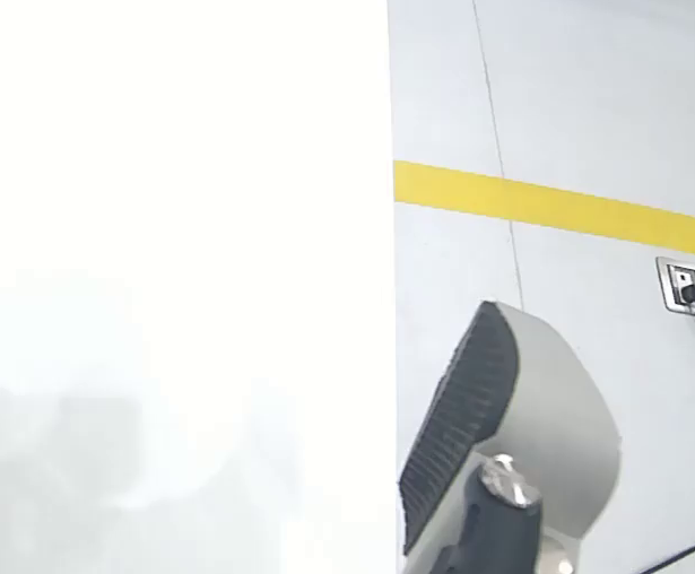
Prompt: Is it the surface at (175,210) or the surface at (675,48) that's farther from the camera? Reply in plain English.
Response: Between the surface at (175,210) and the surface at (675,48), the object deeper in the scene is the surface at (675,48).

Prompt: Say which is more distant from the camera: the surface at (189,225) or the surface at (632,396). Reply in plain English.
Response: Comparing how far the surface at (189,225) and the surface at (632,396) are from the camera, the farther is the surface at (632,396).

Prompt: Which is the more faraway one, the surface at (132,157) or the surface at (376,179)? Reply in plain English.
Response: When the surface at (132,157) and the surface at (376,179) are compared by camera distance, the farther is the surface at (376,179).

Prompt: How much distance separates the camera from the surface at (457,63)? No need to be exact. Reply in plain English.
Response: The range from the camera to the surface at (457,63) is 1.31 metres.

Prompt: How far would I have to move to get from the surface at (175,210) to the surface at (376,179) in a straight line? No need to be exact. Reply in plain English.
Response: The vector from the surface at (175,210) to the surface at (376,179) has a length of 0.11 metres.

